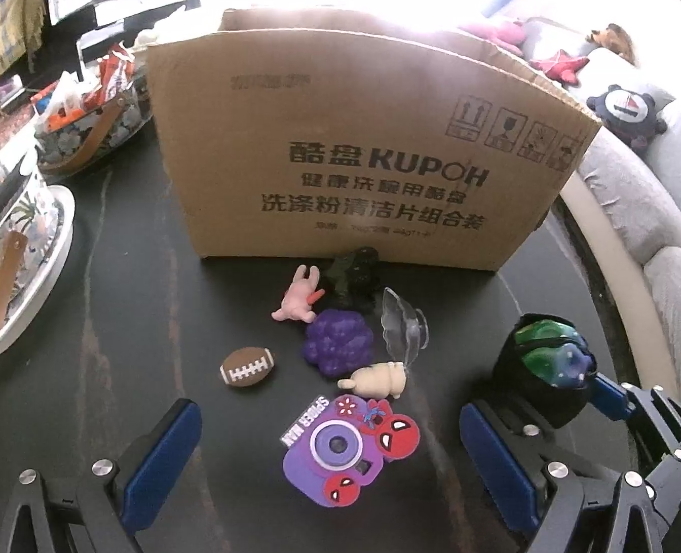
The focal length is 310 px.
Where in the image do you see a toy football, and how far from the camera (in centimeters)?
(248, 368), 15.1 centimeters

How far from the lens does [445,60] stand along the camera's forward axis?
0.103 m

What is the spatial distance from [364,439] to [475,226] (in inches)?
5.74

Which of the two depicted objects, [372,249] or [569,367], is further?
[372,249]

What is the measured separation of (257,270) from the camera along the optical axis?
8.24 inches

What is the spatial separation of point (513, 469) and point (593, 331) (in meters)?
0.239

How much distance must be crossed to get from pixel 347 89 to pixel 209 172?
0.081m

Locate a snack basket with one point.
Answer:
(88, 118)

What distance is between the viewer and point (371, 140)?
0.457 feet

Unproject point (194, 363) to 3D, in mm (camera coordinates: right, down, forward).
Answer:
(-87, 50, 166)

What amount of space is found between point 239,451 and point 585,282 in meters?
0.341

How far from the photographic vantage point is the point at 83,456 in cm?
11.8

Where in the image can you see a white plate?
(51, 277)

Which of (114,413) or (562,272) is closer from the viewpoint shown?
(114,413)

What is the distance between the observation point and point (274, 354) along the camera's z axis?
0.176 meters

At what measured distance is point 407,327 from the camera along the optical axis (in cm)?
17.5

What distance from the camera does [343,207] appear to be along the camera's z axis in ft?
0.581

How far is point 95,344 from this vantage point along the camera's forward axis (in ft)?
0.530

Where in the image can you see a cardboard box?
[355, 163]

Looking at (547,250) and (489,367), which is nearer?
(489,367)

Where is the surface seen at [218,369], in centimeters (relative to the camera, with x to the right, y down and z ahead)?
(-7.1, 5.3, 16.6)
